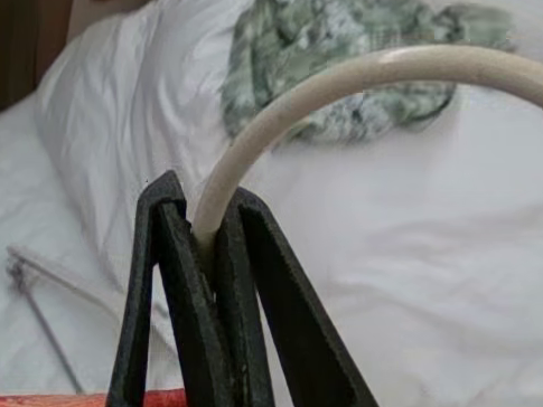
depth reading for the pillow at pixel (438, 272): 102.4cm
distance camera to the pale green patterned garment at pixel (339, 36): 102.6cm
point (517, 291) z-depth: 105.2cm
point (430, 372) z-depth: 102.2cm
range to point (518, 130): 110.8cm
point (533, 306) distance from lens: 105.4cm
